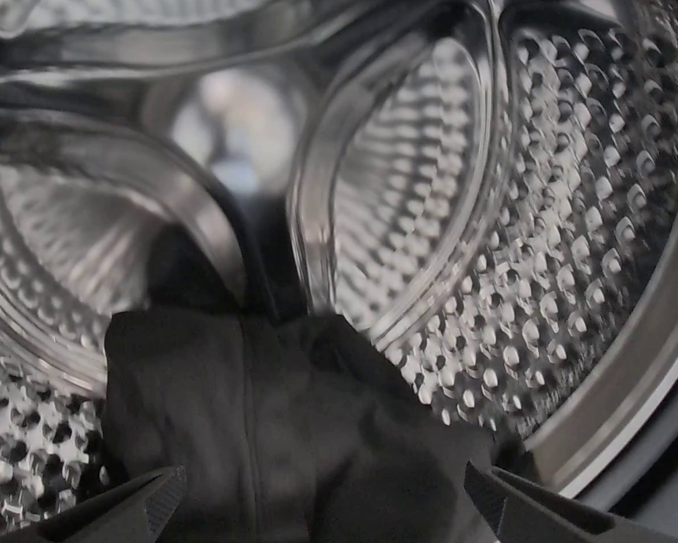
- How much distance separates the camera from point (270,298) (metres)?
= 0.219
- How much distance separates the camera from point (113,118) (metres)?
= 0.142
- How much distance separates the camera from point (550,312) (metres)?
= 0.209
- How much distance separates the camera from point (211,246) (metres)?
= 0.197
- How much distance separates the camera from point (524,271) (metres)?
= 0.240
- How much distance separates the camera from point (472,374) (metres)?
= 0.250
